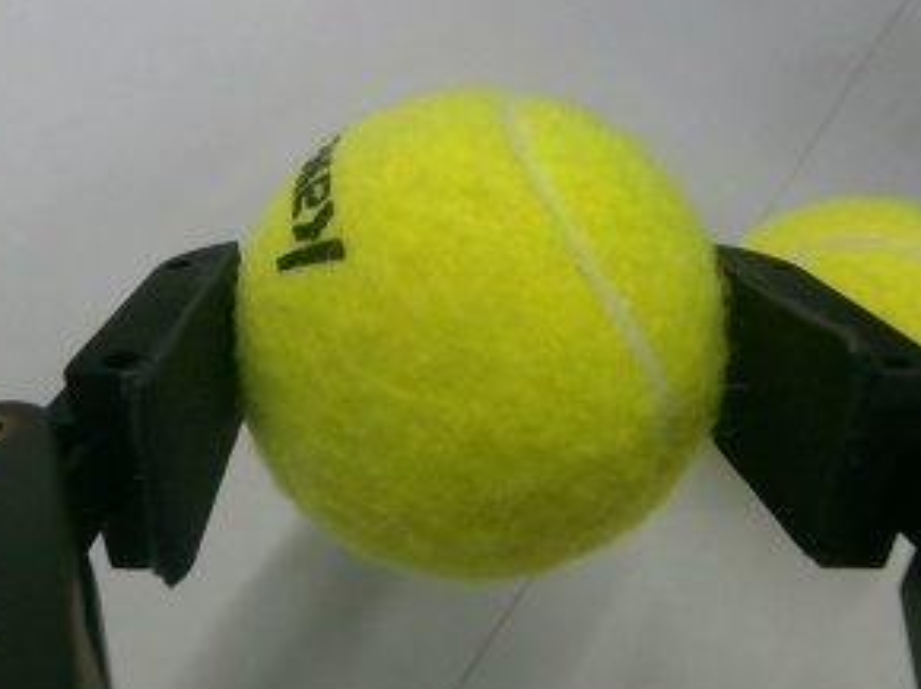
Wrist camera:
Q1. how far away is the tennis ball near [484, 312] from the camera in this shot
A1. Estimated at 7.8cm.

Q2. gripper aperture needed for the tennis ball near [484, 312]?
A2. Probably around 6.4cm.

